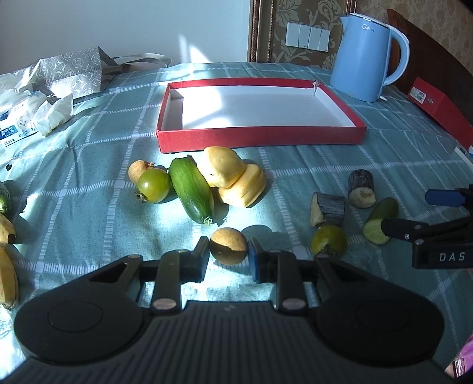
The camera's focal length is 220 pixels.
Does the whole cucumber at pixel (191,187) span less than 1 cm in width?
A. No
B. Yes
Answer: A.
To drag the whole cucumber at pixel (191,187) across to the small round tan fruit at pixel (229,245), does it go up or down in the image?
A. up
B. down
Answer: B.
